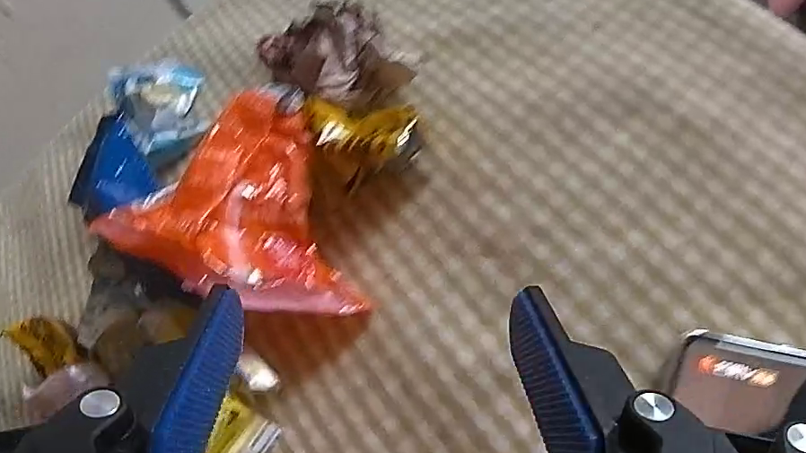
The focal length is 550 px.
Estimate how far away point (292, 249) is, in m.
0.23
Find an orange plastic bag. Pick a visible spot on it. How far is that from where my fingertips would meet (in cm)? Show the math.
Where the fingertips would meet: pixel (378, 315), depth ≈ 12.9 cm
Orange plastic bag: pixel (231, 222), depth ≈ 21.9 cm
Ahead = object depth - fingertip depth = 21.9 - 12.9 = 9.0 cm
Right of the fingertips ≈ -5.9 cm
Down from the fingertips ≈ -1.2 cm
Total distance = √(ahead² + right² + down²) = √(9.0² + (-5.9)² + (-1.2)²) = 10.8 cm
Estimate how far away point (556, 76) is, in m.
0.26
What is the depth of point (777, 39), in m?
0.21
